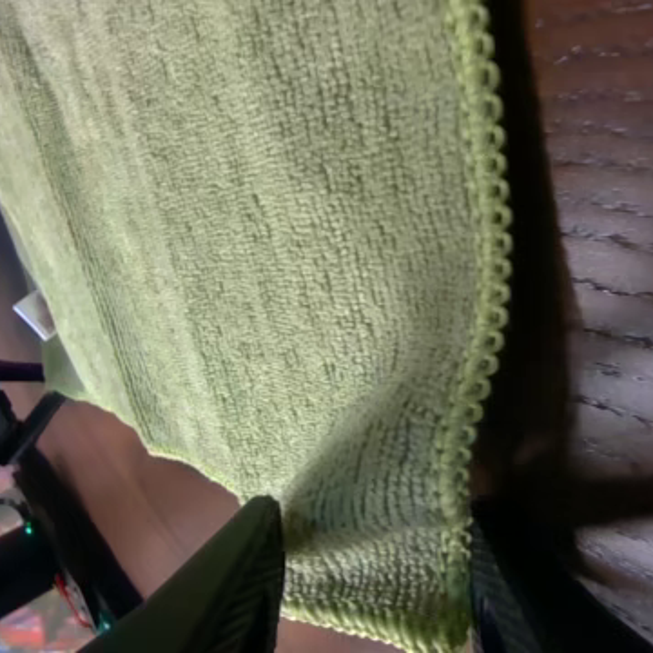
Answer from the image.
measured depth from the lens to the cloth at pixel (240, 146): 10.4 cm
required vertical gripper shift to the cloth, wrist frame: up: 5.6 cm
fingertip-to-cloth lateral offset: left: 2.4 cm
